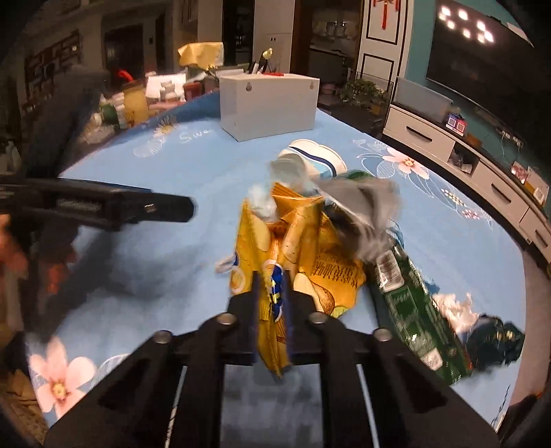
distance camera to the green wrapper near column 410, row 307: 12 cm
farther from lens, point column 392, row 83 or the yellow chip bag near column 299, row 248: point column 392, row 83
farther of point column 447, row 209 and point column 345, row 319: point column 447, row 209
